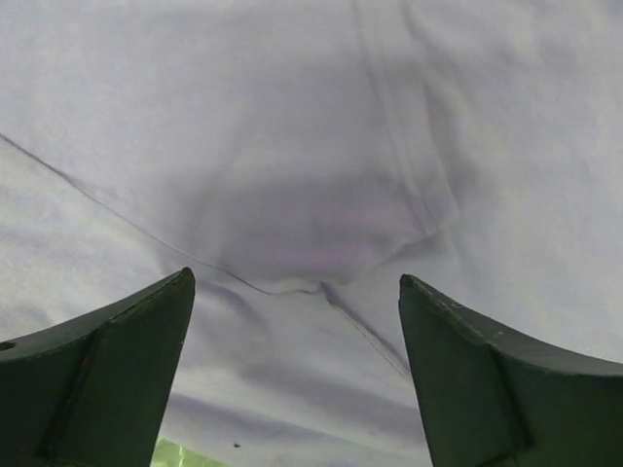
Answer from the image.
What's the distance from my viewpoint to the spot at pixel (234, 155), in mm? 168 mm or so.
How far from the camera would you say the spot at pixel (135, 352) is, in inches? Roughly 4.0 in from the viewpoint.
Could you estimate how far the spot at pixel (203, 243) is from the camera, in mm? Looks like 178 mm.
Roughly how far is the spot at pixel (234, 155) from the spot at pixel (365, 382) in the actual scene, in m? ~0.140 m
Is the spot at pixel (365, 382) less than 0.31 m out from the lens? Yes
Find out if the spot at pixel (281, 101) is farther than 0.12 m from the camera Yes
